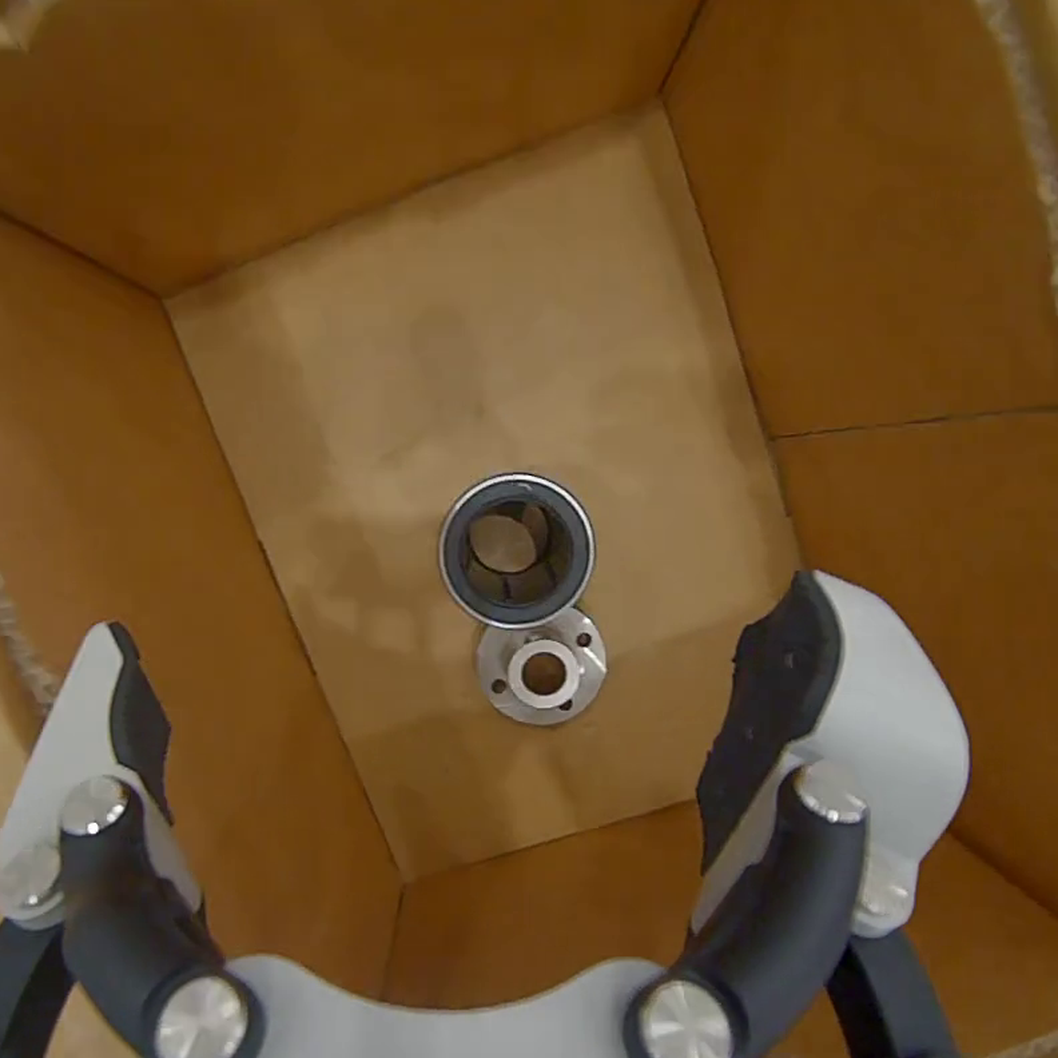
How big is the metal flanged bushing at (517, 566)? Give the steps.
True size ≈ 5.0 cm
Opposite edges: (517, 473), (517, 628)
Apparent size = 628 − 473 = 155 px
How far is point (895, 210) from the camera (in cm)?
14.6
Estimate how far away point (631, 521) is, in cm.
26.8
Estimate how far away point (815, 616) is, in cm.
9.3
